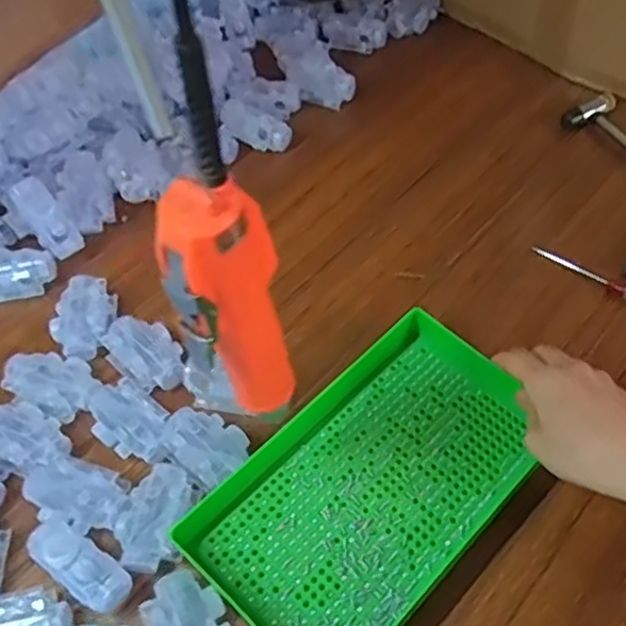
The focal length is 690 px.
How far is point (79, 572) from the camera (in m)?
0.425
